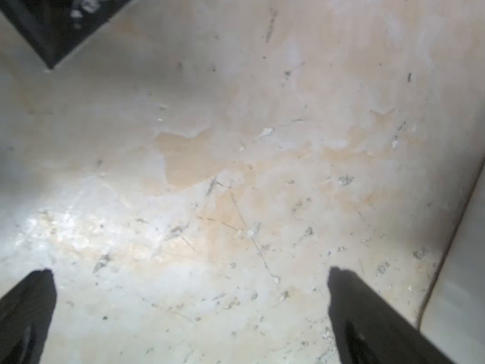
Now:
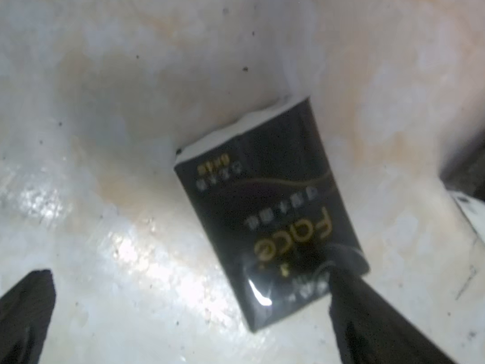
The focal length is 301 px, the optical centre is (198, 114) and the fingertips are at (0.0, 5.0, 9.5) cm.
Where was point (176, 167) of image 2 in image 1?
out of view
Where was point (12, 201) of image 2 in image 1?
out of view
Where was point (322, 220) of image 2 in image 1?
out of view
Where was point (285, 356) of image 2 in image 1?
[125, 128]
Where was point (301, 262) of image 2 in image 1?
out of view
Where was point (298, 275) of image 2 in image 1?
out of view
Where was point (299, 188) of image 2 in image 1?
out of view
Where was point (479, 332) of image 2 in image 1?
[292, 70]
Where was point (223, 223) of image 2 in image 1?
out of view
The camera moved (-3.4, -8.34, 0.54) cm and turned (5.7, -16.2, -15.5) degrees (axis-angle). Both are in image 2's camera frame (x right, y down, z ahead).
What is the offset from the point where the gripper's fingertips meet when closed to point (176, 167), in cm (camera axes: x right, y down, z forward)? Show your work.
Match in image 1: out of view, so can't triangulate
Depth ≈ 9.5 cm
Right of the camera = (x - centre x) · depth / focal length = (176 - 198) · 9.5 / 301 = -0.7 cm
Down from the camera = (y - centre y) · depth / focal length = (167 - 114) · 9.5 / 301 = 1.7 cm
From the fingertips = (right, down, depth) - fingertips = (-0.7, 1.7, 9.5) - (0.0, 5.0, 9.5) = (-0.7, -3.3, 0.0) cm
If I closed now, would that point be between the fingertips? no
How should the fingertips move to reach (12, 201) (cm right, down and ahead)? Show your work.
Match in image 1: out of view, so can't triangulate
Depth ≈ 11.0 cm
Right of the camera ≈ -6.8 cm
Down from the camera ≈ 3.0 cm
From the fingertips = (right, down, depth) - fingertips = (-6.8, 3.0, 11.0) - (0.0, 5.0, 9.5) = (-6.8, -2.0, 1.5) cm
If I closed now, would that point be between the fingertips? no
